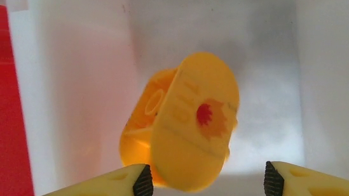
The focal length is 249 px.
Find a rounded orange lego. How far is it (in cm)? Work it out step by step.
Pixel: (181, 126)
Opposite edges: (154, 185), (219, 58)
Apparent size = sqrt((219 - 154)^2 + (185 - 58)^2) = 143 px
Real size: about 6.0 cm
Depth = focal length * real size / apparent size = 249 * 6.0 / 143 = 10.4 cm
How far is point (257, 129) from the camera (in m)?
0.15
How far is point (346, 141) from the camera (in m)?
0.10
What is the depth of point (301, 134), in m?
0.15
